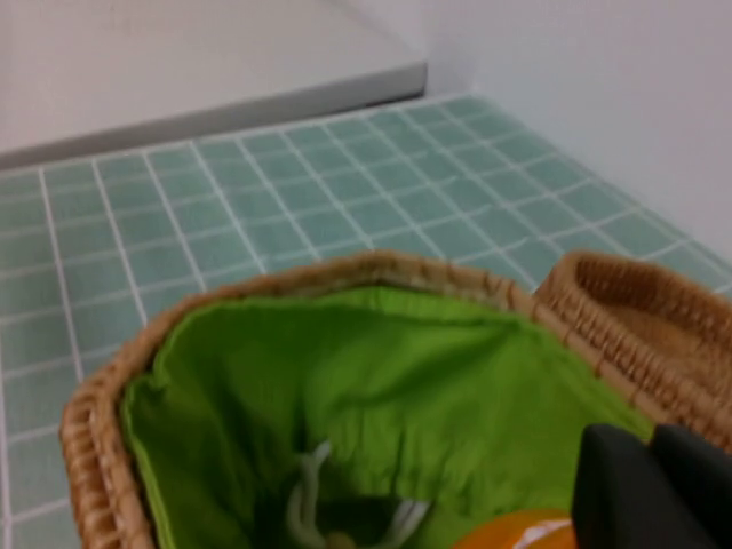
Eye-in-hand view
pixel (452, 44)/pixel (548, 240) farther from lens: pixel (452, 44)
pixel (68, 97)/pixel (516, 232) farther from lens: pixel (68, 97)
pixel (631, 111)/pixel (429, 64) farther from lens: pixel (429, 64)
